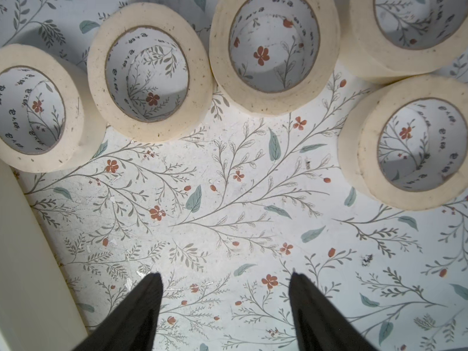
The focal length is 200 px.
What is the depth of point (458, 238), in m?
0.233
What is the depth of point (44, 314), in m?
0.211
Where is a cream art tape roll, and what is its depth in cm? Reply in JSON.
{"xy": [414, 138], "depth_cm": 22.0}
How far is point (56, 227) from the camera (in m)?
0.254
